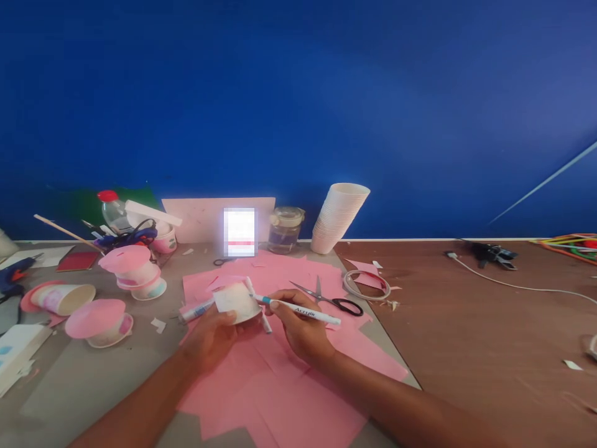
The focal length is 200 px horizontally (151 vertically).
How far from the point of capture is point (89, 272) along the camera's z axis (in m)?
0.348

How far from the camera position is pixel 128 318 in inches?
11.17

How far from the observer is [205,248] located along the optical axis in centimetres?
49.1

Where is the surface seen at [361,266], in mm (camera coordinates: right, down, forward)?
(140, 133, 534)

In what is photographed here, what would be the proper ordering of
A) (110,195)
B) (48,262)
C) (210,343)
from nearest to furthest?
(210,343) → (110,195) → (48,262)

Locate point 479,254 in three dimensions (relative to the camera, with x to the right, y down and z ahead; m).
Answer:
(0.438, 0.104, 0.656)

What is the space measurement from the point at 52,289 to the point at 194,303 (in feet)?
0.863

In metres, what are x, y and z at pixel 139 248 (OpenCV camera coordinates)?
(-0.265, 0.057, 0.277)

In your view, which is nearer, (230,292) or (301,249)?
(230,292)

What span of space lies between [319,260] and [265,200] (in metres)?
0.239

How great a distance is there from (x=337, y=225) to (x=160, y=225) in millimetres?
393

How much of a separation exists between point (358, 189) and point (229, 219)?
0.907 ft

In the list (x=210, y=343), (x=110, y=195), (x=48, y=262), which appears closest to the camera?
(x=210, y=343)

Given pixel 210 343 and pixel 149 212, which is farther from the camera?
pixel 149 212

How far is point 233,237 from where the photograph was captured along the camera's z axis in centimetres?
44.8

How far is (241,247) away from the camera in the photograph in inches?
17.95

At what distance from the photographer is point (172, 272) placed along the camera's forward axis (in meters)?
0.398

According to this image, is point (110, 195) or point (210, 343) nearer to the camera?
point (210, 343)

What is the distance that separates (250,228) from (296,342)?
0.976ft

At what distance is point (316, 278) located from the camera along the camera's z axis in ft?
1.529

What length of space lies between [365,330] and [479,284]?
32.1cm

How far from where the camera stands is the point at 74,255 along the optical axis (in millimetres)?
373

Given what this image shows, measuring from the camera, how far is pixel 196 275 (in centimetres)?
40.3
